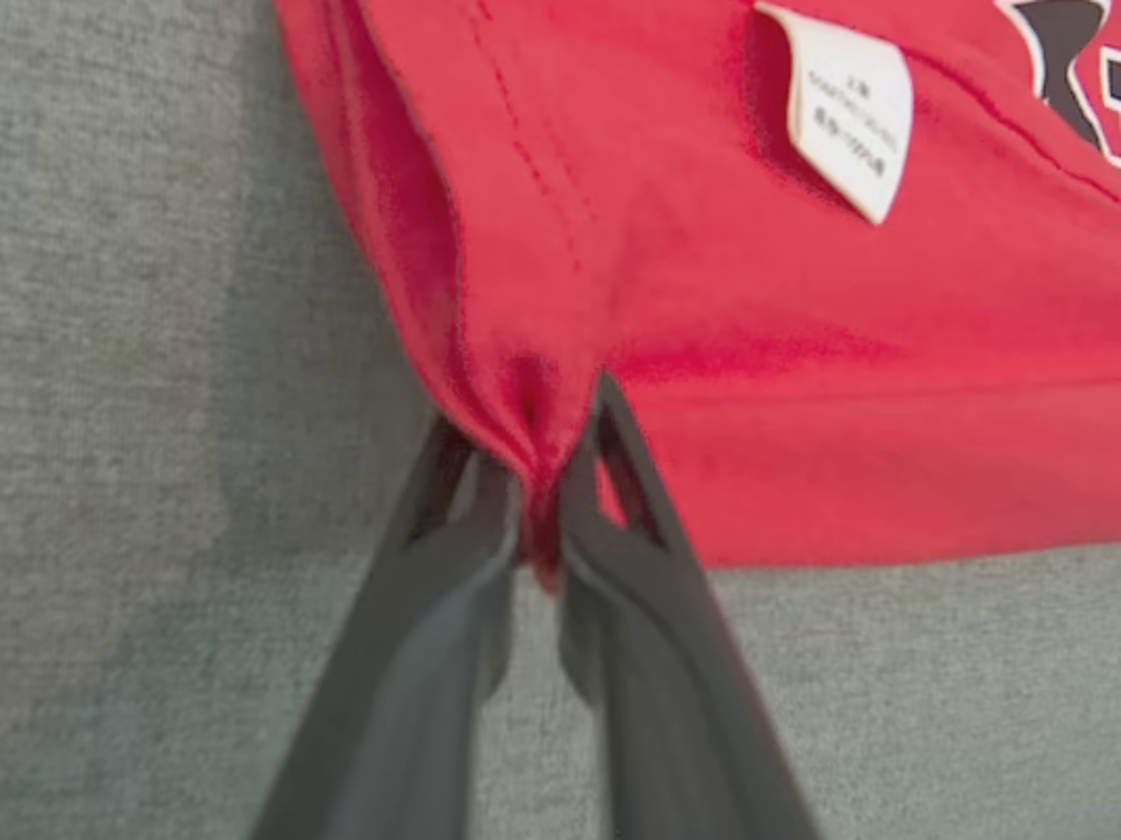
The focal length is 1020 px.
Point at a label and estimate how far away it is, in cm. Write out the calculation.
Location: (854, 88)
Edges: (829, 24), (878, 221)
Span in the image = √((878 − 829)² + (221 − 24)²) = 203 px
Physical span ≈ 3.3 cm
Distance = focal length × physical span ÷ span in the image = 1020 × 3.3 ÷ 203 = 16.6 cm
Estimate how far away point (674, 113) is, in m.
0.148
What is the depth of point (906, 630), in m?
0.172
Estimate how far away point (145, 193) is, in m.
0.107
